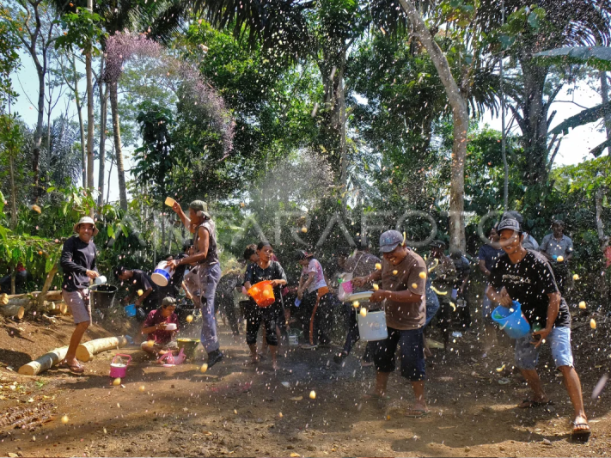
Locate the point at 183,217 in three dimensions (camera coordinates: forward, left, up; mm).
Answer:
(6332, 1534, 141)

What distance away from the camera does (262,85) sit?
14136 mm

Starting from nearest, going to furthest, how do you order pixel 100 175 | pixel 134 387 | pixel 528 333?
pixel 528 333 < pixel 134 387 < pixel 100 175

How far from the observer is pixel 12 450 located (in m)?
3.56

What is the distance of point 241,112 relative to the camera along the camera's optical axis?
14.4 meters

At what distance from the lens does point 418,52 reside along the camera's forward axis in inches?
479

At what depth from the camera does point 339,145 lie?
1221 cm

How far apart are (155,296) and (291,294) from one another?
241 centimetres

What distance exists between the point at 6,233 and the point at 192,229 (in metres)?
2.53

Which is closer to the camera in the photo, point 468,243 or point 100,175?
point 468,243

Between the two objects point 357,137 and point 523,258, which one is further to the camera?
point 357,137

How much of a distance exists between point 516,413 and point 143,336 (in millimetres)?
6263

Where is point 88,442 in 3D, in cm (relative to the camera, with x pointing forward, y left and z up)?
(369, 158, -156)

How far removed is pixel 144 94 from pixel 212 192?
10231 mm

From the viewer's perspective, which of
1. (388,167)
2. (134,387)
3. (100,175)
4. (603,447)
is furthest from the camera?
(100,175)

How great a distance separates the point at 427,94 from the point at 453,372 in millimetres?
6911

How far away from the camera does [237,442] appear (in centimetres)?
385

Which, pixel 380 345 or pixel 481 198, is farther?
pixel 481 198

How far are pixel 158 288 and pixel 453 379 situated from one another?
4.64 m

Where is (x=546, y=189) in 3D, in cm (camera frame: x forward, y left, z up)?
(1021, -493, 81)

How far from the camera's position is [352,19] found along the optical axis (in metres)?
11.9

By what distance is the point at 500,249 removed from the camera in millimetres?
7268

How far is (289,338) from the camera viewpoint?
27.8ft
